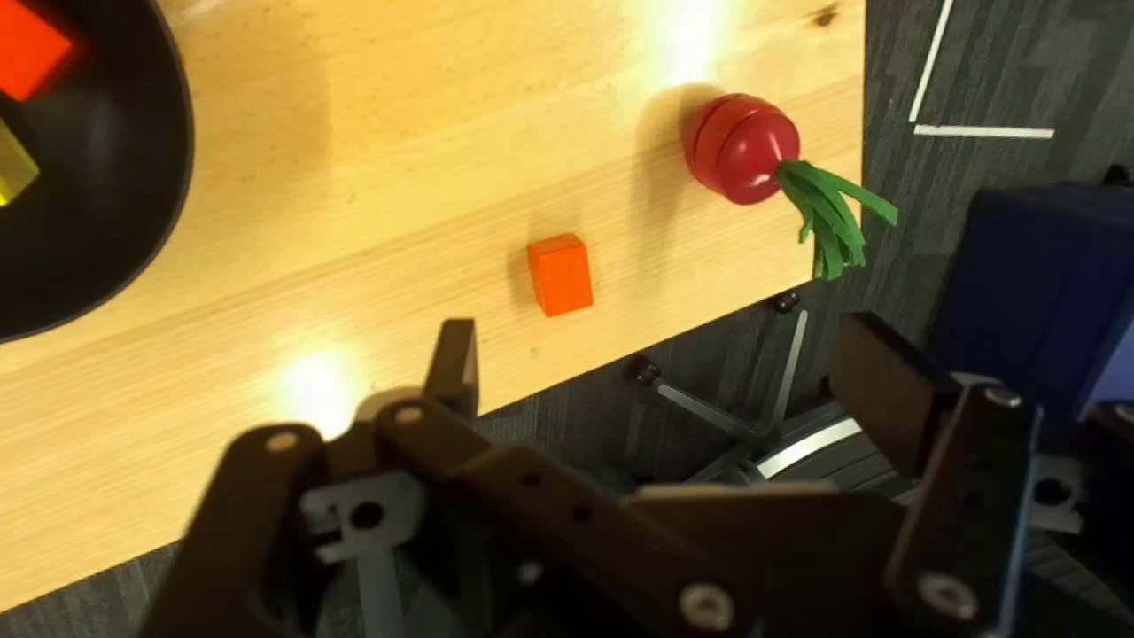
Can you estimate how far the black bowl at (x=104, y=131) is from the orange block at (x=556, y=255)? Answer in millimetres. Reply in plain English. Roughly 207 mm in a straight line.
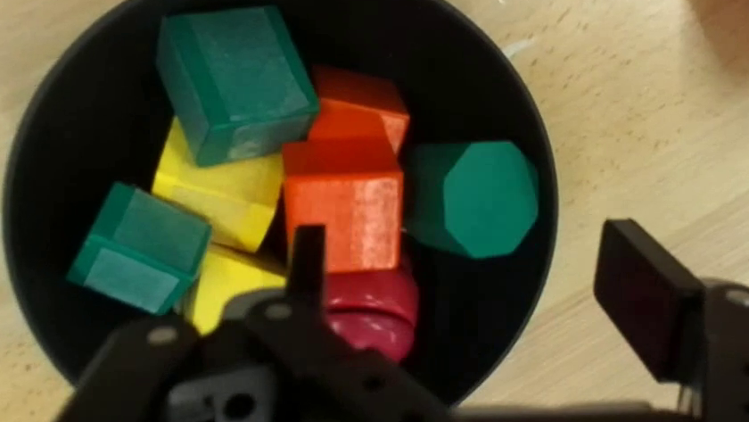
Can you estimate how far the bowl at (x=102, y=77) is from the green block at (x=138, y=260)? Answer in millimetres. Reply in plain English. Roughly 58 mm in a straight line.
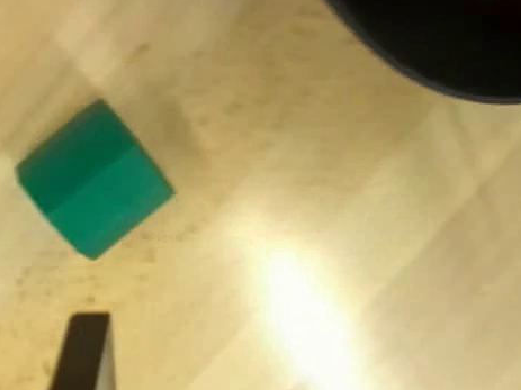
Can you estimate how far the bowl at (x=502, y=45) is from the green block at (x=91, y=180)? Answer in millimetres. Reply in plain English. Roughly 142 mm in a straight line.
